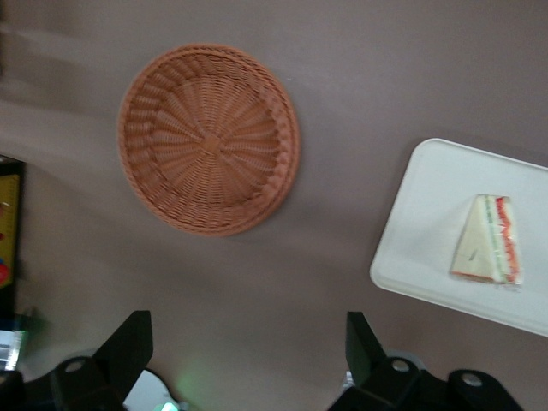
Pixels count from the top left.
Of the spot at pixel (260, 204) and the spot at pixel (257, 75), the spot at pixel (257, 75) is higher.
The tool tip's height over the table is 16.4 in.
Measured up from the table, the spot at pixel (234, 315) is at 0.0 in.
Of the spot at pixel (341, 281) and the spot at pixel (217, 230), the spot at pixel (217, 230) is higher.
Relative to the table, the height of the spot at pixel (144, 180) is 1.5 in.
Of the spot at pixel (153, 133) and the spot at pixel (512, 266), the spot at pixel (512, 266) is higher.
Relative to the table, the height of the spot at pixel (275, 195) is 2.0 in.
